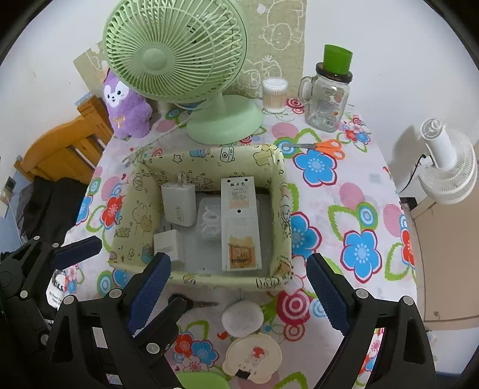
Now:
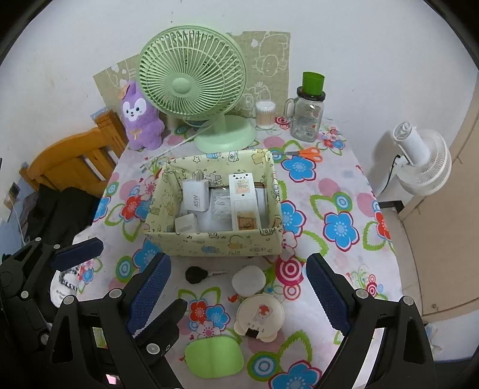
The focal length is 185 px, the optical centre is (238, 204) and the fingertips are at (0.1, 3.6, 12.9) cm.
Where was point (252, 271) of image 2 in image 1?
[247, 309]
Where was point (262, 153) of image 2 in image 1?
[268, 151]
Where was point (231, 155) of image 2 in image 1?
[224, 153]
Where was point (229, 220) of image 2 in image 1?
[220, 243]
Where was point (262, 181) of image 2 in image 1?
[267, 187]
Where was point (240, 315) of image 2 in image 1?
[230, 356]
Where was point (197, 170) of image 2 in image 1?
[179, 172]
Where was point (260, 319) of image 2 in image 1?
[253, 361]
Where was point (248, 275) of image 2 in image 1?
[242, 313]
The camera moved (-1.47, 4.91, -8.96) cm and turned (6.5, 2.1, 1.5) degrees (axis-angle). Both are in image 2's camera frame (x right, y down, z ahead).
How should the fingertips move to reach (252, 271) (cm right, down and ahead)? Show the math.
Same point in image 1: (247, 309)
Lens distortion: too large to triangulate
Depth ≈ 28.3 cm
Right of the camera ≈ 2.3 cm
Down from the camera ≈ 10.7 cm
Offset = (right, down, depth) − fingertips = (2.3, 10.7, 28.3) − (0.1, 3.6, 12.9) = (2.2, 7.1, 15.4) cm
Is that point where the fingertips would close? no
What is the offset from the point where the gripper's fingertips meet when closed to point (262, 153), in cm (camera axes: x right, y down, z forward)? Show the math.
Same point in image 1: (268, 151)
Lens distortion: small
Without the rotation = (268, 151) rotated by (-6.5, -2.1, -1.5) degrees = (259, 173)
Disparity in y = 173 − 153 = 20 px
Pixels from centre = 173 − 204 = -31 px
Depth = (focal length × move down − pixels from centre × move ahead) ÷ disparity = (185 × 4.91 − (-31) × (-8.96)) ÷ 20 = (908.35 − 277.76) ÷ 20 = 630.59 ÷ 20 = 31.5 cm
Right of the camera ≈ 4.3 cm
Down from the camera ≈ -9.1 cm
Offset = (right, down, depth) − fingertips = (4.3, -9.1, 31.5) − (0.1, 3.6, 12.9) = (4.2, -12.7, 18.6) cm
Is that point where the fingertips would close? no
